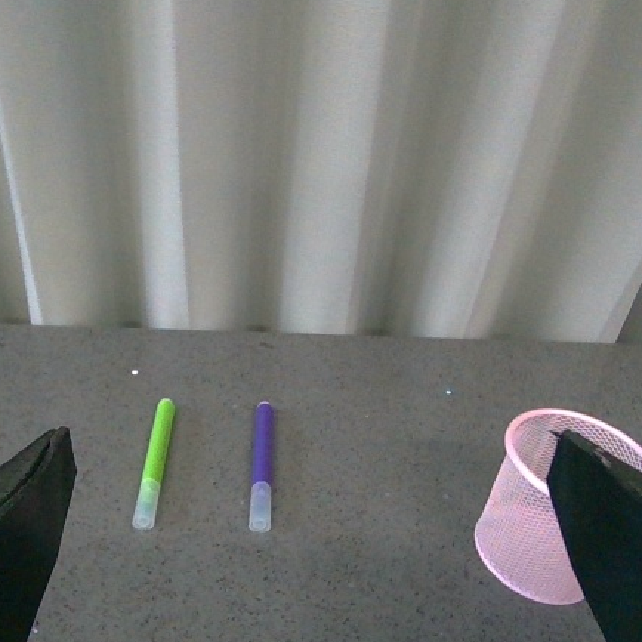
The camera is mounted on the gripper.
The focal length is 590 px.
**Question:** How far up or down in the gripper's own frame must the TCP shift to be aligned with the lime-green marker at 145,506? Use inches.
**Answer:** The TCP, moving up or down in the gripper's frame to center on the lime-green marker at 145,506, needs to go 10.3 in down.

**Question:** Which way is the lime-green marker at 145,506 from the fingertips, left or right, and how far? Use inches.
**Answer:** Roughly 3.4 in to the left for the lime-green marker at 145,506.

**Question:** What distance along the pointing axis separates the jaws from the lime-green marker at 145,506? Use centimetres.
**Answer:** Still 23.4 cm.

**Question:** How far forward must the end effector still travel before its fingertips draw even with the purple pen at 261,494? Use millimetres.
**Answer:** Something like 247 mm.

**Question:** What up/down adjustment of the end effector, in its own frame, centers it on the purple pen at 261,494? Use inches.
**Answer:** The TCP, moving up or down in the gripper's frame to center on the purple pen at 261,494, needs to go 10.3 in down.

